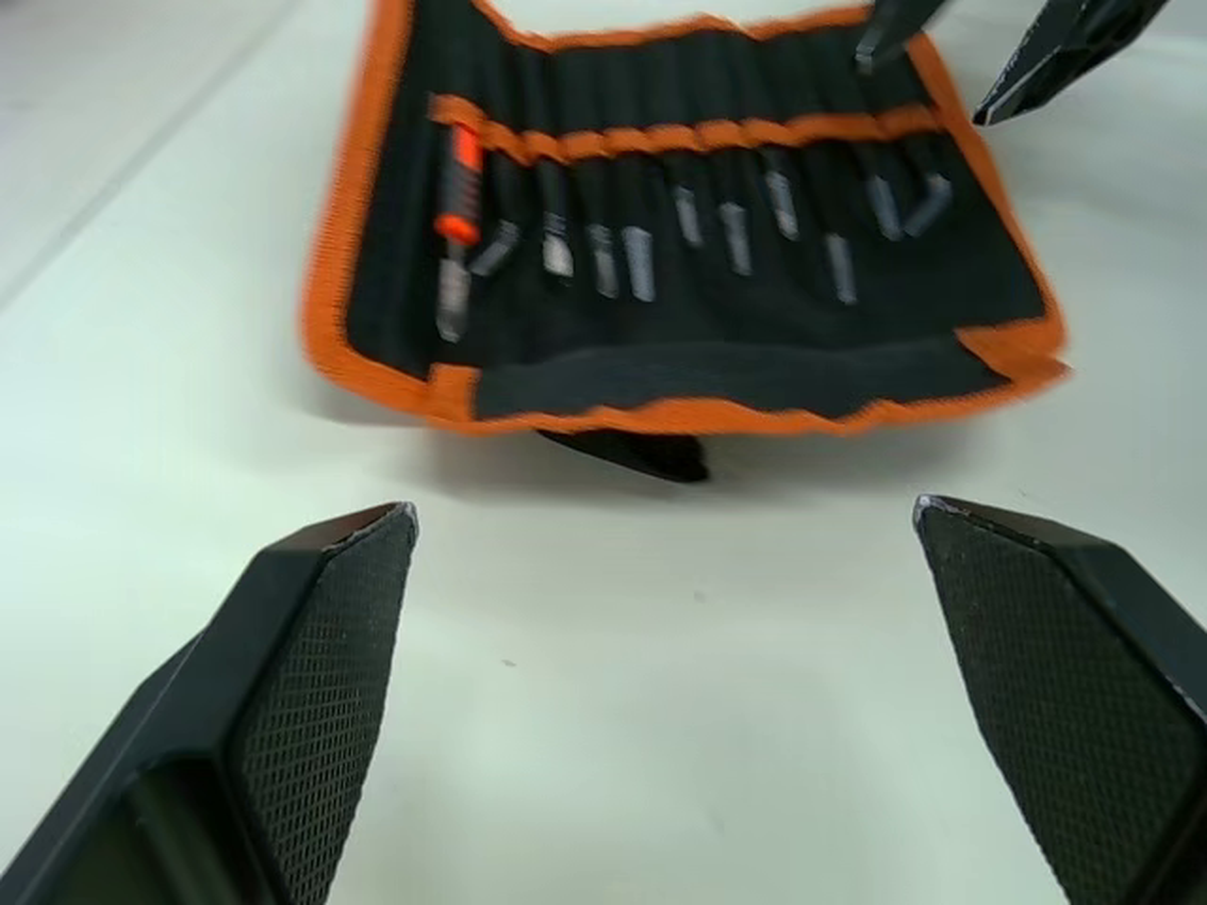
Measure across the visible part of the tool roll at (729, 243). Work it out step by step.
True size ≈ 20.1 cm
Endpoints: (321, 235), (1028, 249)
Size in the image = √((1028 − 321)² + (249 − 235)²) = 707 px
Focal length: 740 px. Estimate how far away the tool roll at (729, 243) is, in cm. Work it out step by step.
Depth = focal length × true size / size in the image = 740 × 20.1 / 707 = 21.0 cm
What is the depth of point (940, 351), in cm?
18.4
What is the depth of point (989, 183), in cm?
22.7
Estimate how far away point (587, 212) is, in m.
0.23
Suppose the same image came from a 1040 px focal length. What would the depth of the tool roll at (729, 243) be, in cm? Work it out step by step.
Depth = focal length × true size / size in the image = 1040 × 20.1 / 707 = 29.6 cm
